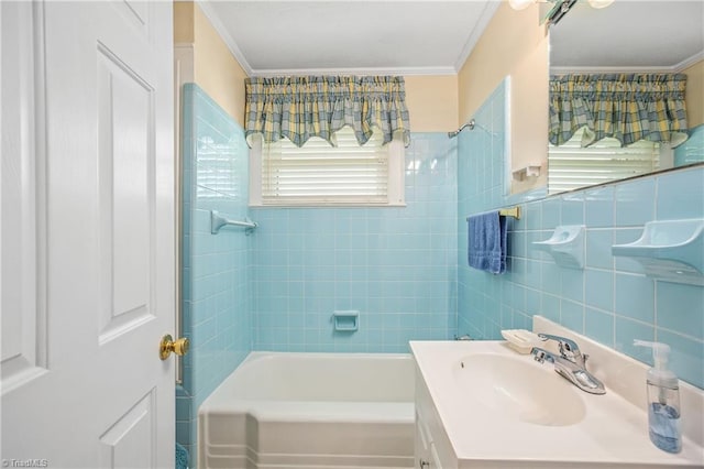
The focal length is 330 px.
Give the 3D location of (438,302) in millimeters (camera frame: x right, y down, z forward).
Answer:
(624, 489, 2352)

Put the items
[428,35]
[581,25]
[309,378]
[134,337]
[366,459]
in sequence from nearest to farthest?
[134,337], [581,25], [366,459], [428,35], [309,378]

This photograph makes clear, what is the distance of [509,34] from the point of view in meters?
1.53

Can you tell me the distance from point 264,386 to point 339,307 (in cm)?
73

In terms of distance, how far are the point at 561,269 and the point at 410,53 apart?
1680 millimetres

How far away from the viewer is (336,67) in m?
2.29

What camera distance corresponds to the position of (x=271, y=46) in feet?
6.74

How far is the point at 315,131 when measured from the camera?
2.27 metres

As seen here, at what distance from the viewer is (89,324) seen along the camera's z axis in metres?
0.58

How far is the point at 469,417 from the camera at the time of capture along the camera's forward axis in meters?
0.73

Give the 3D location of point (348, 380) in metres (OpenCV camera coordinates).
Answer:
(-0.03, 1.02, 2.29)

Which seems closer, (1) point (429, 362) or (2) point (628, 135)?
(2) point (628, 135)

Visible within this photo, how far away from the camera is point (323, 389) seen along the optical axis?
7.48 feet

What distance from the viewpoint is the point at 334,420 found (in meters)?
1.54

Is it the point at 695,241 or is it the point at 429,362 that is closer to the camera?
the point at 695,241

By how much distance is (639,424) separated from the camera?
0.71 m

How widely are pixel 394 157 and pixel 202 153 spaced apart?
1271mm

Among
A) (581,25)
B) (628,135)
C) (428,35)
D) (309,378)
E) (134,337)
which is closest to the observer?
(134,337)

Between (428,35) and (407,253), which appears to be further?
(407,253)

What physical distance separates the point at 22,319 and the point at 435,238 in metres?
2.18

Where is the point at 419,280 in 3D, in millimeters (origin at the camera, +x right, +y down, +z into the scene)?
(490, 331, 2357)

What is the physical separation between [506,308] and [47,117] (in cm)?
168

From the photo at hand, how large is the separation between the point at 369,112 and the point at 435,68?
0.57m
